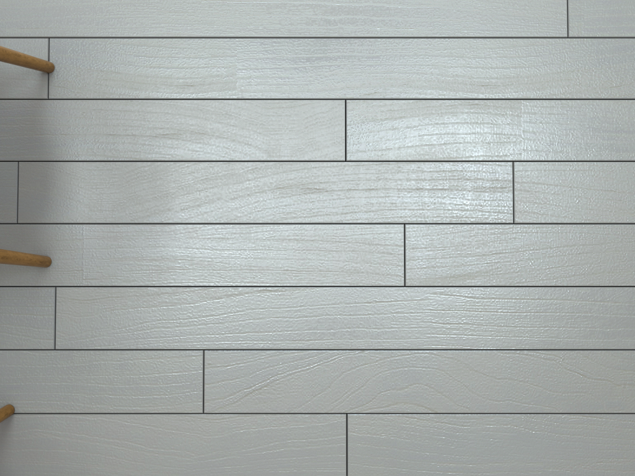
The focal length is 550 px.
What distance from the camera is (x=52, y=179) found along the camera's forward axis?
45.3 inches

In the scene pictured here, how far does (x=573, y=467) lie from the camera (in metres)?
1.13

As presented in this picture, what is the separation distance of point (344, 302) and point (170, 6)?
2.37 feet

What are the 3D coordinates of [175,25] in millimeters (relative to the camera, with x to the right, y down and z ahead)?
(-300, -414, 1160)

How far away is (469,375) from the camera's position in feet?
3.73

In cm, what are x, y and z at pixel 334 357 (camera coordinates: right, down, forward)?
(4, 28, 114)

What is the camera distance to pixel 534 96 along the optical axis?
116cm

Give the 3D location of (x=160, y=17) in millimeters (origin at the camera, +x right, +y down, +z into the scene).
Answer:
(-330, -432, 1160)

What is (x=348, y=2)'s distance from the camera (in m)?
1.16

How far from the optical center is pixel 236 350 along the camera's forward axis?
3.74ft

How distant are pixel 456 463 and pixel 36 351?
2.95 ft

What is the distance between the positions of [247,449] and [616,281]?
84cm

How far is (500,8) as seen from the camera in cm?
116

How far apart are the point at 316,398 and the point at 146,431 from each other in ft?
1.17

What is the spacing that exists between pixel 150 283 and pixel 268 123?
42 centimetres

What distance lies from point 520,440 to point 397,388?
0.28 m

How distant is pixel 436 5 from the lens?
116 cm

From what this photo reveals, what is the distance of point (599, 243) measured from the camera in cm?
115
